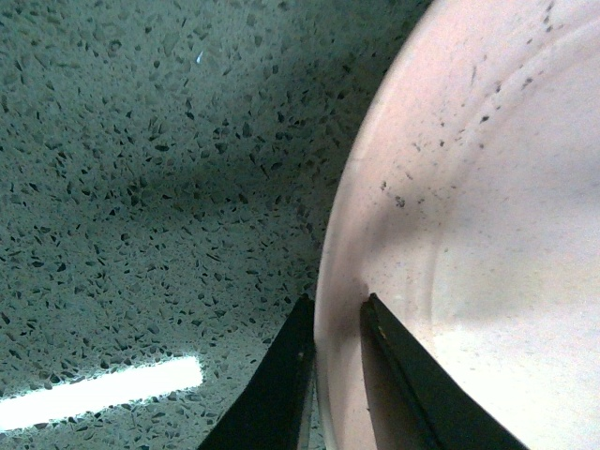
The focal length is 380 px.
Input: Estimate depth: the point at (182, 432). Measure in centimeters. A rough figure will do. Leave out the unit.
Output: 11
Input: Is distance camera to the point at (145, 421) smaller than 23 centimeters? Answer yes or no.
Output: yes
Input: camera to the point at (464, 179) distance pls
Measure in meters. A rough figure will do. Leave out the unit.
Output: 0.10
